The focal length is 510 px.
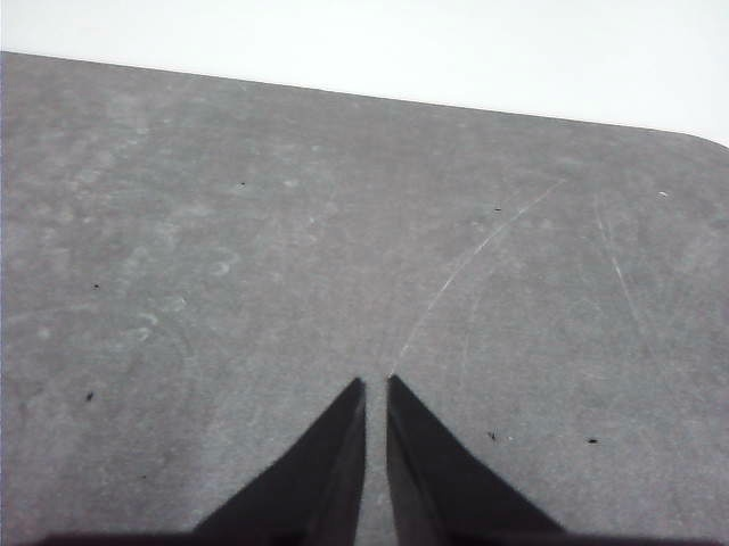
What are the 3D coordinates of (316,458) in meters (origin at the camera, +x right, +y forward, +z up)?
(-0.009, 0.085, -0.031)

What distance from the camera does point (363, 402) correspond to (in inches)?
4.60

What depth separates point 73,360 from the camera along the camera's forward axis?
263 mm

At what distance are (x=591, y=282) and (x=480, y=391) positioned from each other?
0.523 ft

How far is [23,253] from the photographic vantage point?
326 millimetres

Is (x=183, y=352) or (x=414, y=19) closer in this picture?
(x=183, y=352)

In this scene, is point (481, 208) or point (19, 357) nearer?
point (19, 357)

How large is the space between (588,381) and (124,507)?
246 millimetres

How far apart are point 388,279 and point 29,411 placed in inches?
8.51

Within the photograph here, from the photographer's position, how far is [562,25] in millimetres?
634

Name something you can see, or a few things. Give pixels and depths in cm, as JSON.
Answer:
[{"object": "thin pale curved scratch", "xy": [450, 279], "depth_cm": 36.8}]

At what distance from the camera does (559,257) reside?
0.41m

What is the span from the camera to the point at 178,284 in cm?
32.2

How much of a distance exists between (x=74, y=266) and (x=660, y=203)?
20.68 inches

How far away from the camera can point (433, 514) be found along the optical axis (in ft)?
0.24

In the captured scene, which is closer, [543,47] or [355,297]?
[355,297]

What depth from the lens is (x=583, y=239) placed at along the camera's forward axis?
443mm

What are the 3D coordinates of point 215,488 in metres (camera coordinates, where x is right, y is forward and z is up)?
(-0.067, 0.218, -0.092)
